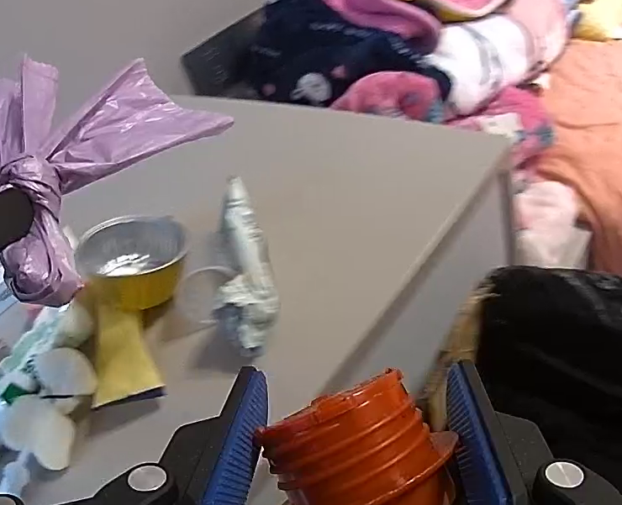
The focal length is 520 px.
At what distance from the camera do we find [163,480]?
3.10 inches

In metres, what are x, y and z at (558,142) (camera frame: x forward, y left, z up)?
(0.767, -0.404, 0.183)

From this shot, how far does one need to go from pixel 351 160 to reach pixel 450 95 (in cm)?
29.0

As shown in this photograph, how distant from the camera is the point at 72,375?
290 mm

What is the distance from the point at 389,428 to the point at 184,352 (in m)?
0.251

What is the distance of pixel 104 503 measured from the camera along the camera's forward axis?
0.234 ft

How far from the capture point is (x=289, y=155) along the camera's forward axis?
456 mm

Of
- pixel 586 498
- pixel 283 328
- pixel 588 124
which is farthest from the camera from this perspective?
pixel 588 124

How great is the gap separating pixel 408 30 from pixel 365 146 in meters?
0.258

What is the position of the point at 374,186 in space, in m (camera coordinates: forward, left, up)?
(0.383, -0.047, 0.050)

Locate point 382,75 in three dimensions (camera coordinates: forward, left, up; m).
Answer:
(0.560, -0.079, 0.202)

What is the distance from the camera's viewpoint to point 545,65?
0.872m

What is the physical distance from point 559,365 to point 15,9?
0.700 meters

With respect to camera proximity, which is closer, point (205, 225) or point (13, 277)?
point (13, 277)

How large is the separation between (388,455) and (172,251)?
30.1 centimetres

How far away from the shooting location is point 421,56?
1.964ft

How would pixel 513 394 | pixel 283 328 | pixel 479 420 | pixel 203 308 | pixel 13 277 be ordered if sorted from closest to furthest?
pixel 479 420, pixel 13 277, pixel 283 328, pixel 203 308, pixel 513 394

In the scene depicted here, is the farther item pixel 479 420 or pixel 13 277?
pixel 13 277

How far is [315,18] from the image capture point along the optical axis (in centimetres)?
62.8

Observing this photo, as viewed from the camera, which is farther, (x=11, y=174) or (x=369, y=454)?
(x=11, y=174)

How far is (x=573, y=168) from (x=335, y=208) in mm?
525

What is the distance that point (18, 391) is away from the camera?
0.296 m

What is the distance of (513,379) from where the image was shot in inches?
17.56
